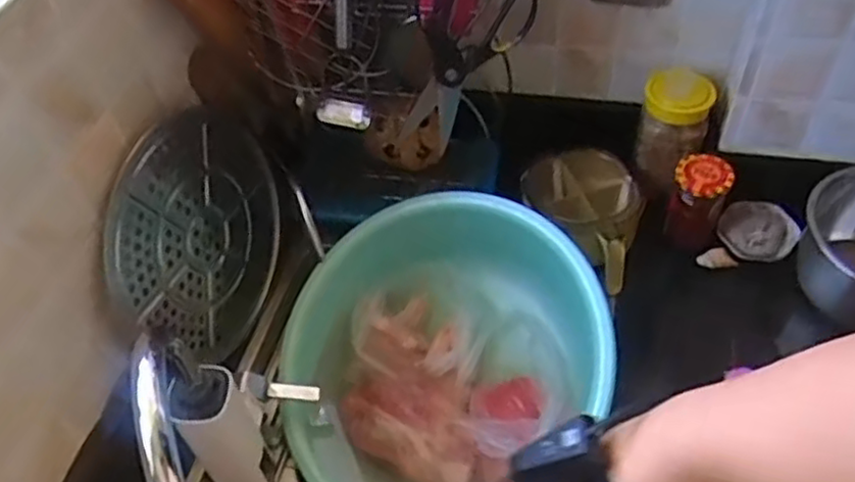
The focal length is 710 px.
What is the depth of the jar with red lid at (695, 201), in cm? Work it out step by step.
Opposite edges: (713, 154), (677, 245)
Real size ≈ 12.0 cm
Size in pixels = sqrt((713 - 677)^2 + (245 - 154)^2) = 98 px
Depth = focal length * real size / size in pixels = 710 * 12.0 / 98 = 86.9 cm
